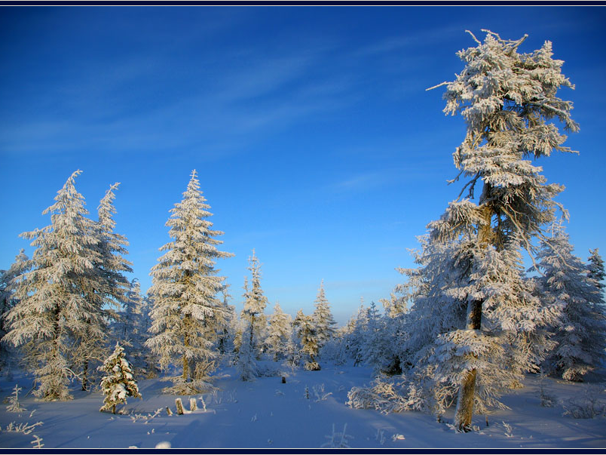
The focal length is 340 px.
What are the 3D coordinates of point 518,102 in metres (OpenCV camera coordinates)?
(6.83, -3.96, 10.95)

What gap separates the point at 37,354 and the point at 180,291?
8.28 m

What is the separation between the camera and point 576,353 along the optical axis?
2429 cm

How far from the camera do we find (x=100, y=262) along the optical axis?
2249 cm

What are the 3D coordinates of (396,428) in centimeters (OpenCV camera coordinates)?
(352, 755, 1295)

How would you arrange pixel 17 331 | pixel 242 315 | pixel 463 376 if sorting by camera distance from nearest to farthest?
pixel 463 376 → pixel 17 331 → pixel 242 315

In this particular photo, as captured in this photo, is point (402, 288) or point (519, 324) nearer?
point (519, 324)

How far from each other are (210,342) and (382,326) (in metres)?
14.9

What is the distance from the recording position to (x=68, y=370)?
18541 millimetres

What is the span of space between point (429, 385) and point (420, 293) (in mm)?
6229

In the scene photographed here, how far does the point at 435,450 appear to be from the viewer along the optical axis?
31.8ft

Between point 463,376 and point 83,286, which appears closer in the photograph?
point 463,376

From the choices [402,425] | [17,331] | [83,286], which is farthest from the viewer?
[83,286]

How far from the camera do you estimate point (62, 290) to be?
19470 mm

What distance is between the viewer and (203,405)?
16.6m

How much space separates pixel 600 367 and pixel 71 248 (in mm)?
37612

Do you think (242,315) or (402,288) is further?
(242,315)

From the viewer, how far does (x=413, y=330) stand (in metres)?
15.7

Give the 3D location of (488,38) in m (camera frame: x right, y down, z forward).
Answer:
(6.05, -6.13, 11.26)

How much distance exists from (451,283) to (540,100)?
267 inches

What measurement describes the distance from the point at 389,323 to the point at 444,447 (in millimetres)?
18380

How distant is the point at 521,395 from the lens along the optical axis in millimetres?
20031

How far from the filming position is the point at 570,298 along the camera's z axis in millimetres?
25046
